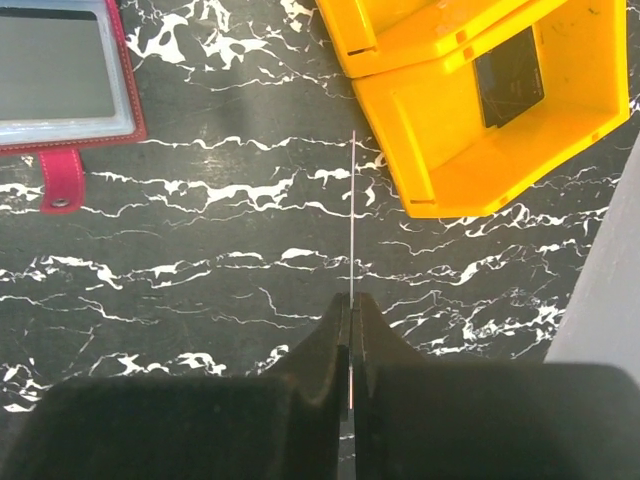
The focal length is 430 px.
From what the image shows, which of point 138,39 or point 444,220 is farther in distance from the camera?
point 444,220

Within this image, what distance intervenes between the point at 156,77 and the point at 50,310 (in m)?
0.180

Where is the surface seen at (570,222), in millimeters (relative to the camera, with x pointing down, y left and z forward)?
(-19, -278, 456)

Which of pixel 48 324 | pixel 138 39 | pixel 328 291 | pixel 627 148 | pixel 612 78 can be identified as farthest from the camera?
pixel 627 148

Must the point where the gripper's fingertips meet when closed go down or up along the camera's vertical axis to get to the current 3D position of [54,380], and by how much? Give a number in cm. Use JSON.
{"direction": "down", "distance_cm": 8.7}

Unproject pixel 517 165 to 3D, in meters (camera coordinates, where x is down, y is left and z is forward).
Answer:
(-0.057, -0.151, 0.319)

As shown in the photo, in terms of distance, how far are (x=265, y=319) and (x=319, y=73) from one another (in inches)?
8.13

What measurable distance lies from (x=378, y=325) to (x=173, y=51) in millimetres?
242

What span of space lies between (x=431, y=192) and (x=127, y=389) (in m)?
0.313

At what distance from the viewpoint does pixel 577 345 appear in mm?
515

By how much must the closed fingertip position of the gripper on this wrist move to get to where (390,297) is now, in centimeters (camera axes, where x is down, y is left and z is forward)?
(3.5, -5.7, 26.9)

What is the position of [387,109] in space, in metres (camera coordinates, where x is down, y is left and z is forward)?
(-0.087, -0.045, 0.287)

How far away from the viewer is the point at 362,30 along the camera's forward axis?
260mm

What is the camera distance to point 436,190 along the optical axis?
344mm

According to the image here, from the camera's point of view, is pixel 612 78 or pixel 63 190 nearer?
pixel 63 190

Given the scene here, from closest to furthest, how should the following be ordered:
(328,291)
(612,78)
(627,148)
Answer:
(612,78)
(328,291)
(627,148)

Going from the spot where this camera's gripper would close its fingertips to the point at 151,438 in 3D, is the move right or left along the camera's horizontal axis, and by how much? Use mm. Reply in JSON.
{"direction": "left", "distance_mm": 24}

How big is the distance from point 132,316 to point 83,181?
0.112m

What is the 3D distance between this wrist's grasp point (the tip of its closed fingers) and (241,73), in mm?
204

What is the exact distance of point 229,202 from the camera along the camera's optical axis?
32.8 cm

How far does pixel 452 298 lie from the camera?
447mm

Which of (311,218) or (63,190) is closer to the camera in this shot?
(63,190)

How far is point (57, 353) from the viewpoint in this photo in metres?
0.337

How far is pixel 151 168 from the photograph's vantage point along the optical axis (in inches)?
11.85

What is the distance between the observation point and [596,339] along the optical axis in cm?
48.9

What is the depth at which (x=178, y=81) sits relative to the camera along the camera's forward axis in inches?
11.14
